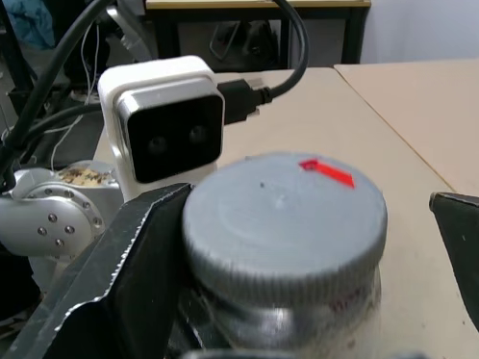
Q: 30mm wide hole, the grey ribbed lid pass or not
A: No
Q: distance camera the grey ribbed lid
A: Roughly 81mm
